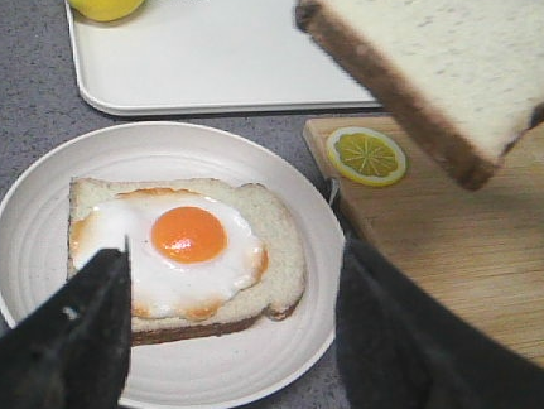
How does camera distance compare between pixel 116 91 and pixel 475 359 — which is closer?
pixel 475 359

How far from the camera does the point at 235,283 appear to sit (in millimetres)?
339

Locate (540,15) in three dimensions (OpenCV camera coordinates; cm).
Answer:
(12.3, -8.6, 28.6)

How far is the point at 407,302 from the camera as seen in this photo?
0.309 ft

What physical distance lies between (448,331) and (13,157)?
365mm

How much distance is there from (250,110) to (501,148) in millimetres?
263

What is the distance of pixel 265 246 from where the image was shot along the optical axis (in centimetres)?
36.2

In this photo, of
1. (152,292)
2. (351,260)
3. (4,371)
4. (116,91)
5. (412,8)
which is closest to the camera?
(4,371)

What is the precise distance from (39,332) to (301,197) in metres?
0.316

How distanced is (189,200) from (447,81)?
0.567 feet

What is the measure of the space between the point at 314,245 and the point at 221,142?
0.308 feet

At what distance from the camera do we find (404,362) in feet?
0.293

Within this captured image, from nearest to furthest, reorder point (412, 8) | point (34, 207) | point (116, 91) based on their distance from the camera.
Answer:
point (412, 8) → point (34, 207) → point (116, 91)

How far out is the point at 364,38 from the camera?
0.250 m

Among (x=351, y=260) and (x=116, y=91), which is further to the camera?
(x=116, y=91)

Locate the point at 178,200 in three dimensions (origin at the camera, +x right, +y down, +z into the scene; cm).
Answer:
(-5.5, -0.2, 36.4)

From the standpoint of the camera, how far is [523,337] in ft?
1.208

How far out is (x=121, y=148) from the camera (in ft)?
1.306

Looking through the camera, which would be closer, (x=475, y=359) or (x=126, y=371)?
(x=475, y=359)

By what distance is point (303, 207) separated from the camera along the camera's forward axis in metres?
0.392

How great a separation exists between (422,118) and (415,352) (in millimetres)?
169

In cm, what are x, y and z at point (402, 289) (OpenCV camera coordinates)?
(2.0, 1.3, 9.8)

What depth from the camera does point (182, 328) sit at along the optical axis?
1.049 ft
